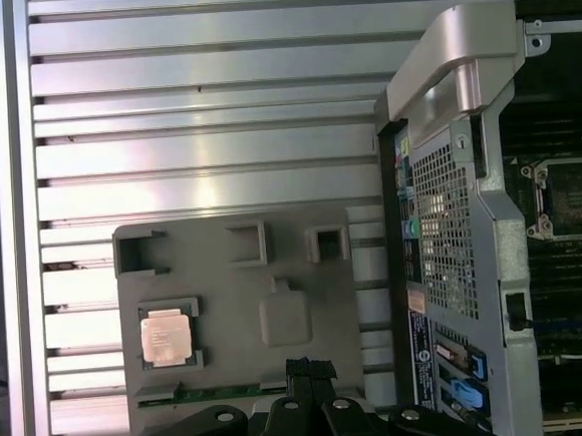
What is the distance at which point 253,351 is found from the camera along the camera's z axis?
1.184ft

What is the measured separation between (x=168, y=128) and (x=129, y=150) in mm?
41

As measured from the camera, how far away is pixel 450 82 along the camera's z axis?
0.236 meters

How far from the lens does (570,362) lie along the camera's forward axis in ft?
0.951

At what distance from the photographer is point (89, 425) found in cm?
35.8

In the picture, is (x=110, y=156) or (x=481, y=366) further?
(x=110, y=156)

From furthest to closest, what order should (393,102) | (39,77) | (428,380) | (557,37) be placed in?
(39,77) > (428,380) > (393,102) > (557,37)

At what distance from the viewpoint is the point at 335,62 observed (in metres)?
0.384

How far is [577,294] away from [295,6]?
379 mm

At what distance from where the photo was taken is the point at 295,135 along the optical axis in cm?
38.0

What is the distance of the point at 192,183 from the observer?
1.226 feet

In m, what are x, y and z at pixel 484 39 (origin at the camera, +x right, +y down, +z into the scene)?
(0.104, -0.096, 0.215)

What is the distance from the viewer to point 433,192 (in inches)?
11.32

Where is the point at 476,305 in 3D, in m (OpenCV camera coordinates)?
(0.110, 0.052, 0.234)

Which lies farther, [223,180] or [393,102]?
[223,180]

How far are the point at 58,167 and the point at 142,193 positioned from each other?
84mm

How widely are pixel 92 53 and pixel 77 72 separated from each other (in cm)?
2.3

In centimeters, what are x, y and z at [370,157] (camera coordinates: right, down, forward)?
(7.6, -5.8, 38.3)

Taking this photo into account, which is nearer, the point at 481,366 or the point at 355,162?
the point at 481,366

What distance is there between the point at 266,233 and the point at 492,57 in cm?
22.4

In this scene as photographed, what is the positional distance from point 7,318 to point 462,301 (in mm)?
388

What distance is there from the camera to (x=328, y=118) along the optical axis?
1.255 ft

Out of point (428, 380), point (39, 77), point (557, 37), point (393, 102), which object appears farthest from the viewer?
point (39, 77)
